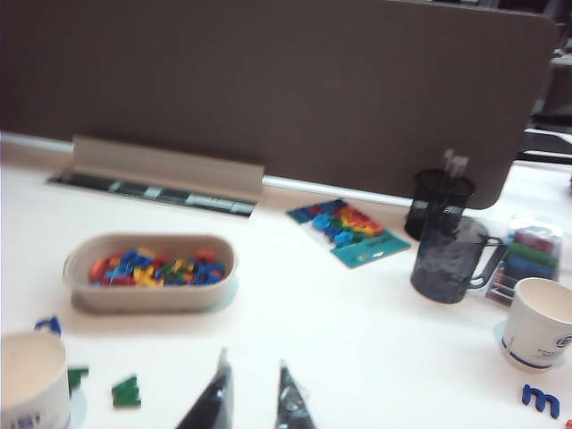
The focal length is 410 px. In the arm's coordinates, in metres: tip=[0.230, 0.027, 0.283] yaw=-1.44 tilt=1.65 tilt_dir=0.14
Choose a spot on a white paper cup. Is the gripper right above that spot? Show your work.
White paper cup: at (537, 335)
Where the gripper would land: below the picture
Error right in the picture: about 0.276 m
Error up in the picture: about 0.256 m
Picture right, in the arm's axes = (cos(yaw), sin(yaw)) = (cos(-1.44), sin(-1.44)) = (0.130, -0.991)
Picture up, in the arm's axes = (-sin(yaw), cos(yaw)) = (0.991, 0.130)
Move = error right * picture right + error up * picture up = 0.276 * (0.130, -0.991) + 0.256 * (0.991, 0.130) = (0.290, -0.240) m
Target = tip + move = (0.230, 0.027) + (0.290, -0.240) = (0.520, -0.213) m
Length of the move = sqrt(0.290^2 + (-0.240)^2) = 0.376 m
Lined up (within 0.02 m)? 0.376 >= 0.02, so no
